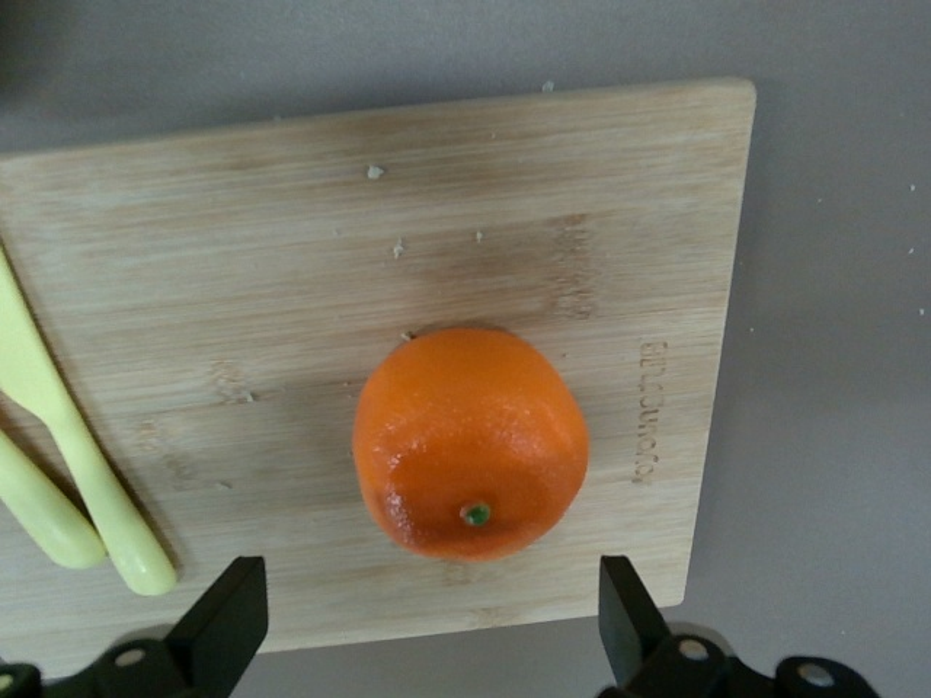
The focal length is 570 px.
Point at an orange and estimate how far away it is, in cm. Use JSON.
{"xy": [472, 444], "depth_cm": 15.5}
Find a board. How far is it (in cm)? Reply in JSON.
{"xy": [291, 233], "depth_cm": 17.5}
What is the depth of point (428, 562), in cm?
25.2
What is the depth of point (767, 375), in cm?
23.1
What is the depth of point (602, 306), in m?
0.194
